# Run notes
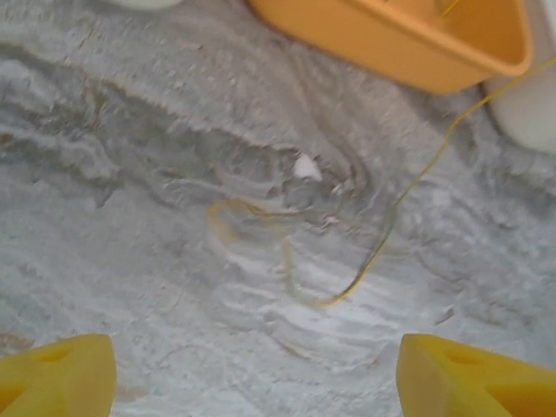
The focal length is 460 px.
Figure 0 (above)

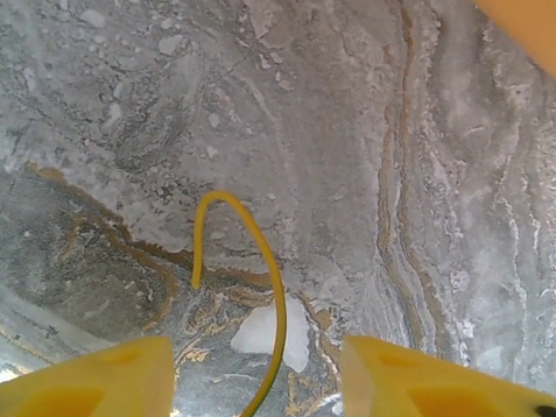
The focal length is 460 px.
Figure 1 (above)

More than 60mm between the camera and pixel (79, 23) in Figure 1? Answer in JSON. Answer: {"result": true}
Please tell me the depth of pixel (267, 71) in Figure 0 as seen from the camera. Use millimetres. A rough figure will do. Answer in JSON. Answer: {"result_mm": 299}
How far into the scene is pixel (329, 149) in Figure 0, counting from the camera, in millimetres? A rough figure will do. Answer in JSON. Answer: {"result_mm": 312}
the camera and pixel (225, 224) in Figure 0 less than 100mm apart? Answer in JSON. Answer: {"result": false}
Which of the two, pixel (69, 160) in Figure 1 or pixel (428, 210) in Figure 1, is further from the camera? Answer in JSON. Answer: {"result": "pixel (428, 210) in Figure 1"}
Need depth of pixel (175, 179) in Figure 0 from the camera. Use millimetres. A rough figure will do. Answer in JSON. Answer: {"result_mm": 241}
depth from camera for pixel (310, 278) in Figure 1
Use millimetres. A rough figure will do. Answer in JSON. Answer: {"result_mm": 114}
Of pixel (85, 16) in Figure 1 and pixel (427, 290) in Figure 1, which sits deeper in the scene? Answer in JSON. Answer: {"result": "pixel (427, 290) in Figure 1"}
